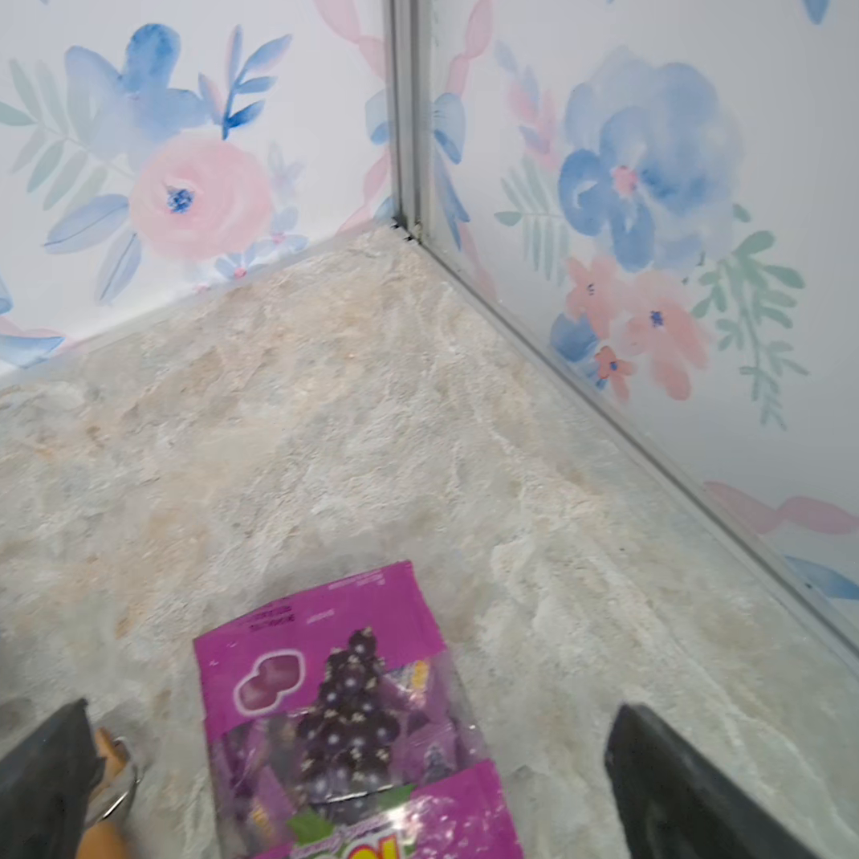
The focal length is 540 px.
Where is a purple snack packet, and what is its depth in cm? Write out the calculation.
Position in the image: (362, 808)
Edges: (212, 773), (477, 733)
Apparent size = √((477 - 212)² + (773 - 733)²) = 268 px
Real size ≈ 13.5 cm
Distance from the camera = focal length × real size / apparent size = 540 × 13.5 / 268 = 27.2 cm
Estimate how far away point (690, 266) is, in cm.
33.8
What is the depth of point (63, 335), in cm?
55.5
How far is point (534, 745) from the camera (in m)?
0.313
